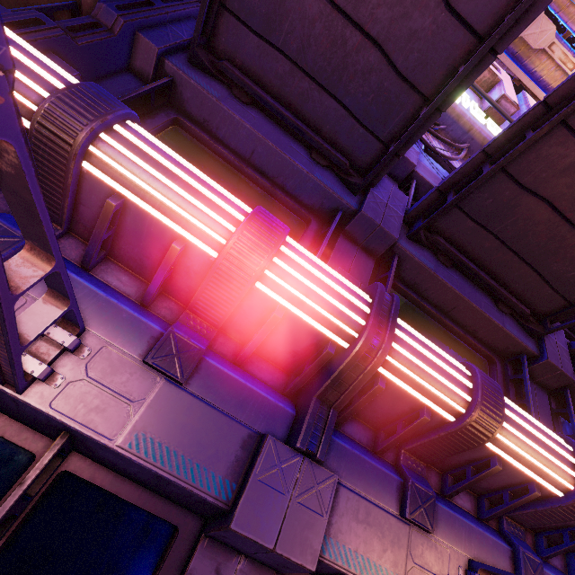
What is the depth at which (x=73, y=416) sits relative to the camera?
2.27 metres

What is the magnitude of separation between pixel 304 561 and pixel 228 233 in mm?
2941

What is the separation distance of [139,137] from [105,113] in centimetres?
29

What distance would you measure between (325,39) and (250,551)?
21.2 feet

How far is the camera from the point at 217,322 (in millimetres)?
3107

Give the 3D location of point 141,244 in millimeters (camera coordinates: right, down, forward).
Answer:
(-1465, -428, 2885)

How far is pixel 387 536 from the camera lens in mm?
2988

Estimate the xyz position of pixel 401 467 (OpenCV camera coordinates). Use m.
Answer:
(1.37, 2.18, 3.47)

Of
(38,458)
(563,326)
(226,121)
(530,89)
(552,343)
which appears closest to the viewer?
(38,458)

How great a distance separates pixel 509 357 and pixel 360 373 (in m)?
5.30

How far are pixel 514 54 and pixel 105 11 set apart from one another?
49.8 ft

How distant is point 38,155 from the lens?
2492 millimetres

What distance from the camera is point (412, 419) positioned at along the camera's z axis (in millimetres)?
3344

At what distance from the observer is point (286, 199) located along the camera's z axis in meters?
5.36

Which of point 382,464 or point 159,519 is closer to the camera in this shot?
point 159,519

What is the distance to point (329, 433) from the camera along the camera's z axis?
2869mm

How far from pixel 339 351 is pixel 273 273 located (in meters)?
1.11

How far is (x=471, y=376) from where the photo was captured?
3404 mm

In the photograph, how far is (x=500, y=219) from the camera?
525cm

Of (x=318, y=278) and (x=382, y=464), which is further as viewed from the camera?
(x=382, y=464)

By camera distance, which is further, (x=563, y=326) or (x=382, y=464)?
(x=563, y=326)

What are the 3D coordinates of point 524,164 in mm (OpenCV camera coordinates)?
(3760, -1948, 4566)

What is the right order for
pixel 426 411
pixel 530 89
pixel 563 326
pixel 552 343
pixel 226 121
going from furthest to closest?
pixel 530 89 > pixel 552 343 > pixel 563 326 > pixel 226 121 > pixel 426 411
